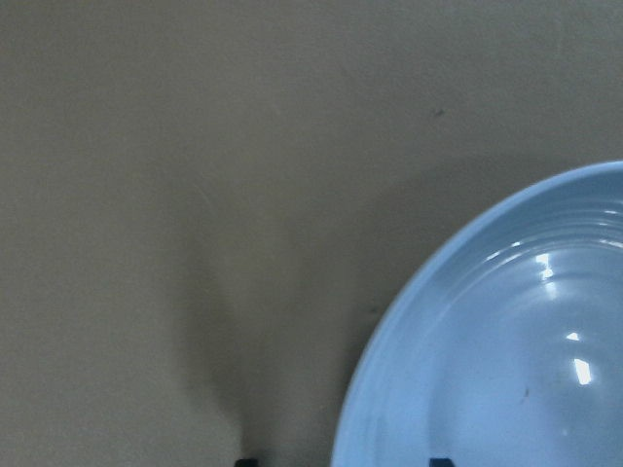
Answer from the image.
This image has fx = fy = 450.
Say the depth of the spot at [111, 357]. Report lengths in centimeters. A rough figure will do. Just the number.
Answer:
14
Ranking the spot at [232, 139] and the spot at [606, 313] by distance from the camera, which comes out farther?
Answer:
spot at [606, 313]
distance from camera to the spot at [321, 419]? Report lengths in centimeters. A rough figure will do. Just the number.
Answer:
16
Would you say the spot at [432, 167] sits under 30 centimeters away from the camera? Yes or no?
Answer:
yes
In the actual world, the spot at [111, 357] is how far from the spot at [504, 19]? Report lengths in centimeters. A rough figure will do. Just the number.
Answer:
17
Find the distance between the spot at [369, 277] and the camera. Report lengths in centimeters. A rough figure will do. Just the number.
Answer:
15
What is the distance between the camera and the spot at [504, 19]? Report lengths in centimeters. A rough figure will do. Just the number.
Answer:
15
